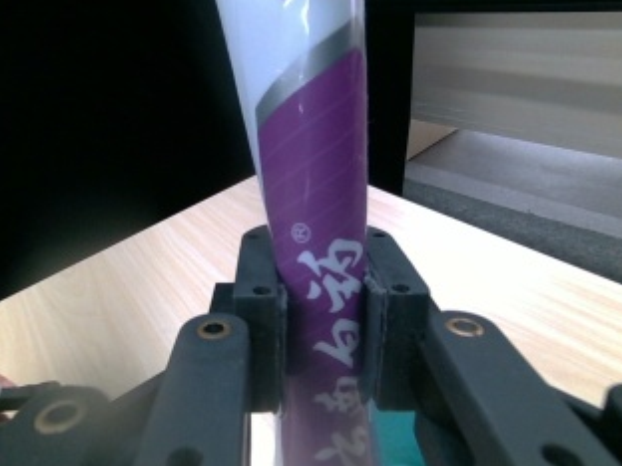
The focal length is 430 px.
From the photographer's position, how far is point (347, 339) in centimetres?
8.6

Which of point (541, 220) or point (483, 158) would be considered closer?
point (541, 220)

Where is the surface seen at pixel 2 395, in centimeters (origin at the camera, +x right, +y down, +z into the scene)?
(-17.6, 9.3, 23.2)

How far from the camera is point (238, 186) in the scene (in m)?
0.616

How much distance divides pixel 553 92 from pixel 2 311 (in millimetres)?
1560

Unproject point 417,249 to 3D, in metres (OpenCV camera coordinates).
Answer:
(0.104, 0.017, 0.438)

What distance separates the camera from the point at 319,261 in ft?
0.267

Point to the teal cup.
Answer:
[395, 451]

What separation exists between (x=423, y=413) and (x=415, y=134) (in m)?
2.254

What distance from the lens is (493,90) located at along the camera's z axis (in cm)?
157.4

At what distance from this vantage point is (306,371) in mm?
87

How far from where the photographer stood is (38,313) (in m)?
0.443

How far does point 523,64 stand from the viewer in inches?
57.31

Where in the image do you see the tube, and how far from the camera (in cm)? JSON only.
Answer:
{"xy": [311, 166], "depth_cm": 7.6}

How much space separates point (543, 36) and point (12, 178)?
1471 mm

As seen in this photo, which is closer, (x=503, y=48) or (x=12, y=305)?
(x=12, y=305)

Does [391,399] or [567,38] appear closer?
[391,399]

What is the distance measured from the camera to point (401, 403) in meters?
0.082

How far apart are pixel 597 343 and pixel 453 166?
184.6cm
